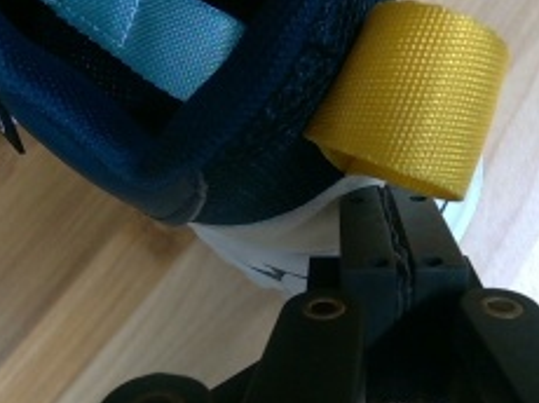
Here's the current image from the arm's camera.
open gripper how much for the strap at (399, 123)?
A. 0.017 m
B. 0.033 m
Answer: B
